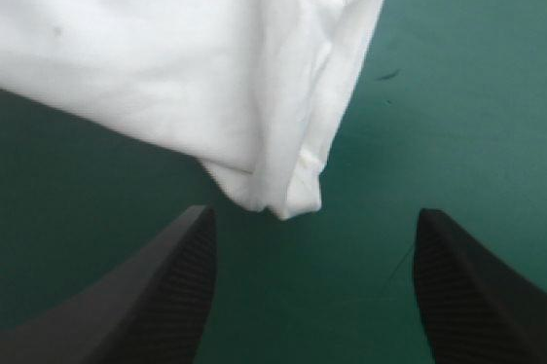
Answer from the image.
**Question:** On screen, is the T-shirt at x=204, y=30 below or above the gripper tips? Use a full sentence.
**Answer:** In the image, the T-shirt at x=204, y=30 is above the gripper tips.

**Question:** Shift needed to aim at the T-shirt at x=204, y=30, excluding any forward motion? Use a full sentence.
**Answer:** The planar move that aligns the end effector with the T-shirt at x=204, y=30 is 37 mm to the left and 43 mm up.

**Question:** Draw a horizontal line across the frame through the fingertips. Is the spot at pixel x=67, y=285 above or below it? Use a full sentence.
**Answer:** In the frame, the spot at pixel x=67, y=285 is below the fingertips.

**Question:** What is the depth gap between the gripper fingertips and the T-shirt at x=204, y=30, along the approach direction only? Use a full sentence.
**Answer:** Along the tool axis, the T-shirt at x=204, y=30 sits beyond the tool tip by 58 mm.

